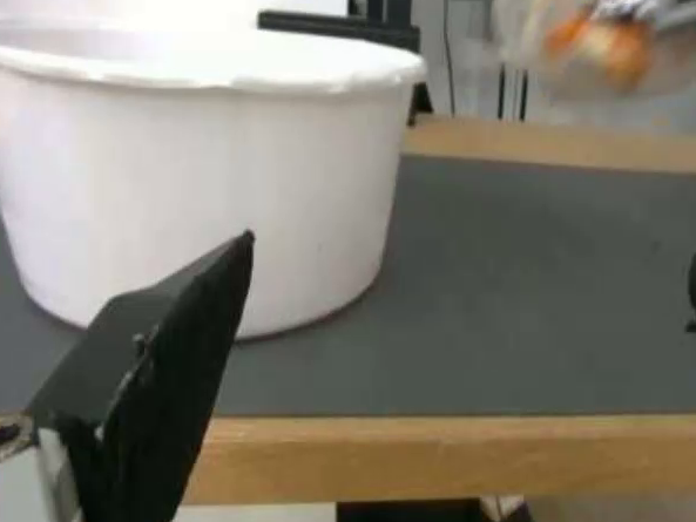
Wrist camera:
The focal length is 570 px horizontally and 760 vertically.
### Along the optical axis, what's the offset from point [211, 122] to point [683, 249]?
17.6 cm

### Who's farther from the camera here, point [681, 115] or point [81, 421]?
point [681, 115]

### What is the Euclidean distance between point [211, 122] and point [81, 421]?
16.3 cm

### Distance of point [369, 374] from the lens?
26.9 cm

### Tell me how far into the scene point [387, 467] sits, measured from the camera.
24.3 cm

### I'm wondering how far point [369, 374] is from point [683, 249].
29.0 cm

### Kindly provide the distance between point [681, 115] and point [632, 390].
338.8 cm

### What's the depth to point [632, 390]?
26.0 cm

